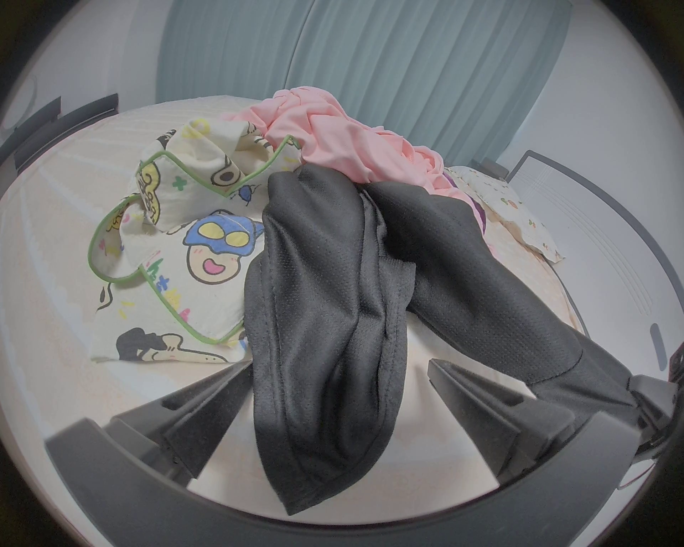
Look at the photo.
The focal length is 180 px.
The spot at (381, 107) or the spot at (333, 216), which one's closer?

The spot at (333, 216).

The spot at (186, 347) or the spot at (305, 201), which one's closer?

The spot at (186, 347).

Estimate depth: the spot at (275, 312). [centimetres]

8.2 centimeters.

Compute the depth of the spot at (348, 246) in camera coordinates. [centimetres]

8.8 centimeters.

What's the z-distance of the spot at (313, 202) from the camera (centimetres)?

9.9 centimeters.

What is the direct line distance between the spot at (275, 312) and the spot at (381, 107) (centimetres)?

152.6 centimeters.

